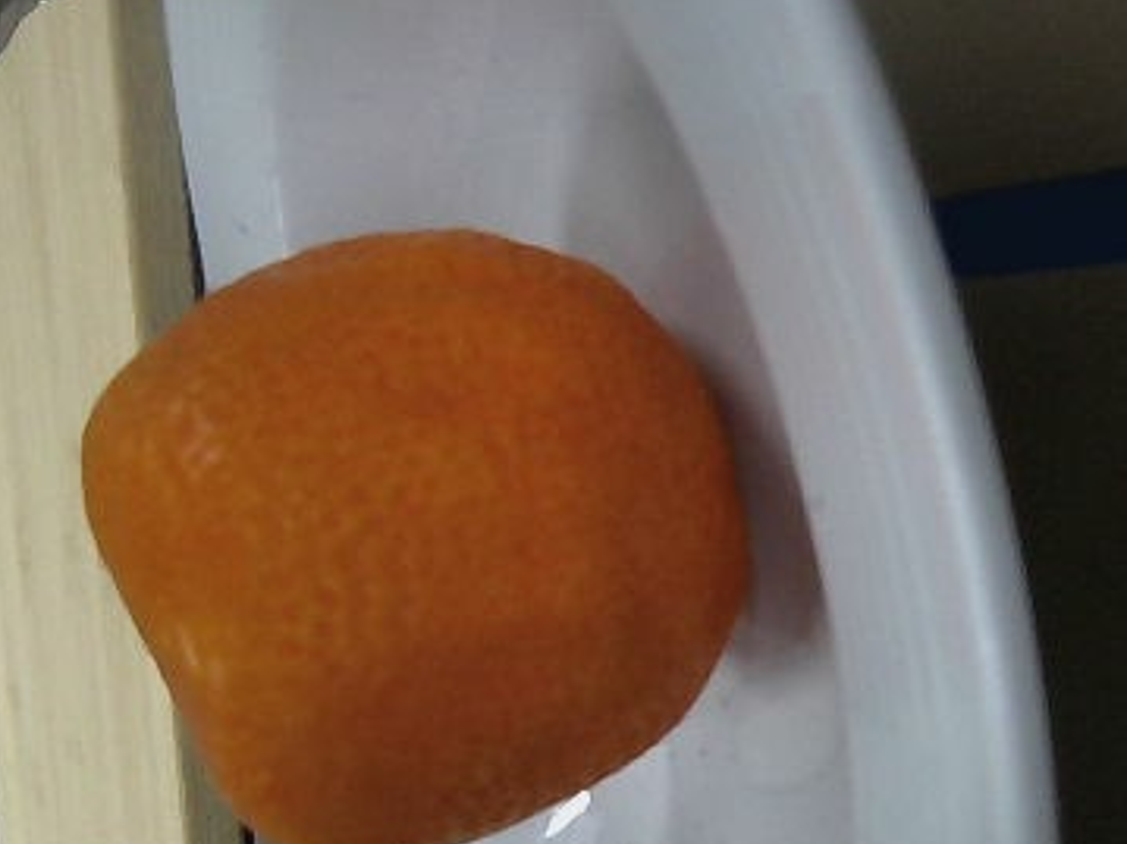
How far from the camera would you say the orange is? 15.2 centimetres.
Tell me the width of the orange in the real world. Close to 6.9 centimetres.
